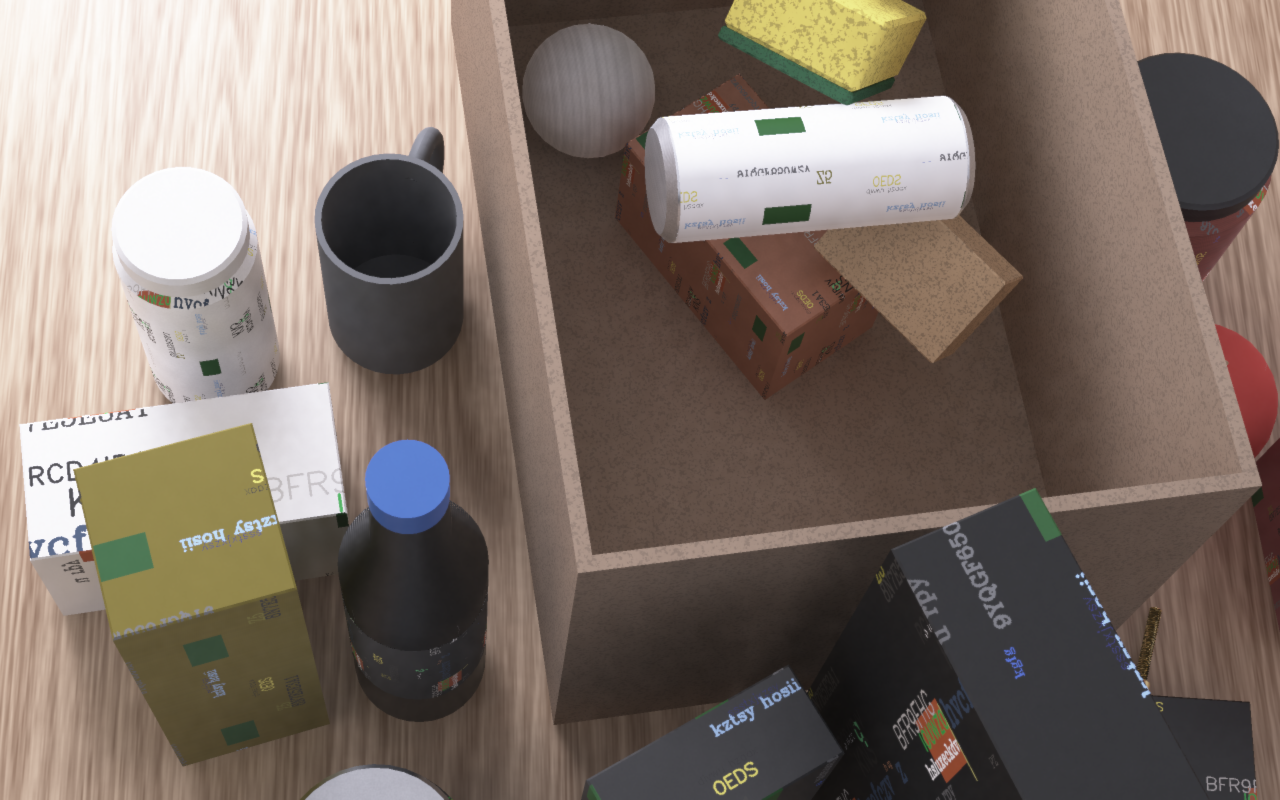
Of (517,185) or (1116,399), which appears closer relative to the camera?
(517,185)

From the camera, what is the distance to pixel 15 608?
934 millimetres

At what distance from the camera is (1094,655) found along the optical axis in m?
0.65

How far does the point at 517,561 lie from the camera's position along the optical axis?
0.96 m

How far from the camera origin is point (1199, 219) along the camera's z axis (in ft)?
3.01

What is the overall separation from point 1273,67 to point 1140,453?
34.1 cm

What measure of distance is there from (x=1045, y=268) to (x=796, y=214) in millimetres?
162

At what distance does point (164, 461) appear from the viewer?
75.7 centimetres

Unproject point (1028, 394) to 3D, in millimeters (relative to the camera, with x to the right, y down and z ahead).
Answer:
(191, -3, 1003)

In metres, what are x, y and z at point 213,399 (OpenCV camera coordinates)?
(-0.188, 0.000, 0.896)

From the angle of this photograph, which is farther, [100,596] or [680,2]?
[680,2]

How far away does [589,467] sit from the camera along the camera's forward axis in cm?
98.0

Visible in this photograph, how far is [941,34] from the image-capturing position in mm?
1075

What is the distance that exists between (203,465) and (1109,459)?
398 mm

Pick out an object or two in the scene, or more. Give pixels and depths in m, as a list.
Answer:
- jar [195,285]: 0.853 m
- box [923,278]: 0.906 m

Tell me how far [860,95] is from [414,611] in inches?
11.58

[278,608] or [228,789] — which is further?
[228,789]

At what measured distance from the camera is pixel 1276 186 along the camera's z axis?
1.08 m
